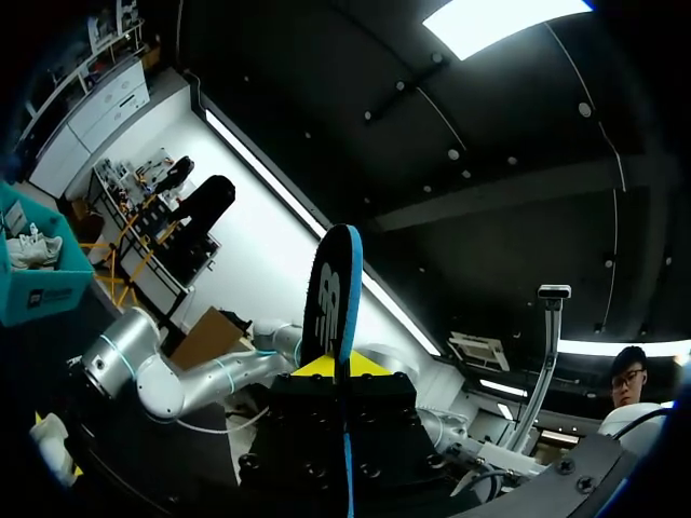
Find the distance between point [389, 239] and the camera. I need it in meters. 3.53 m
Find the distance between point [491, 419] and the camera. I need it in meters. 4.60 m
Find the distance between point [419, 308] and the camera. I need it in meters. 3.79 m
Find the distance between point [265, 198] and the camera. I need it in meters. 3.12 m
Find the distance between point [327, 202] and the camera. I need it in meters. 3.19 m
